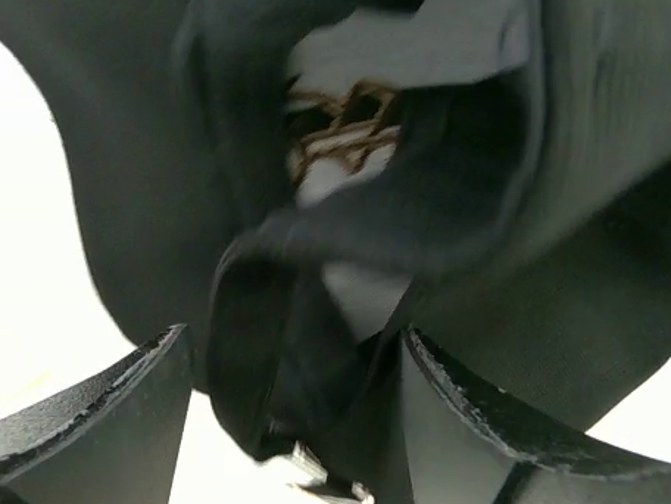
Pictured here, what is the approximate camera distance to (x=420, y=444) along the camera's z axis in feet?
0.380

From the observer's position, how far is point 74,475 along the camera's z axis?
0.246 feet

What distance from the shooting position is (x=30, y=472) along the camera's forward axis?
6.3 centimetres

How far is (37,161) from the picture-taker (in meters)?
0.276

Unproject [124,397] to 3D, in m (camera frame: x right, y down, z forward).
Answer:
(-0.035, 0.024, 0.094)

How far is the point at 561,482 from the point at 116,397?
70mm

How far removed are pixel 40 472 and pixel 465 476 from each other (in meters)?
0.055

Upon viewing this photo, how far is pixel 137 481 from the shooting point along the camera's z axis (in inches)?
3.98

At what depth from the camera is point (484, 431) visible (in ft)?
0.263

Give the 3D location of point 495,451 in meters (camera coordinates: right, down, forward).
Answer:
(0.020, 0.025, 0.071)

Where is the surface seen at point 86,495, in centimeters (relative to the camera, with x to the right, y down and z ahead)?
(-3.5, 3.4, 7.9)

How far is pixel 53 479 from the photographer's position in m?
0.069

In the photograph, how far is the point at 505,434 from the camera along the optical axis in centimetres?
8.0

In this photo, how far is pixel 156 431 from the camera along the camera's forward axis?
0.369 ft
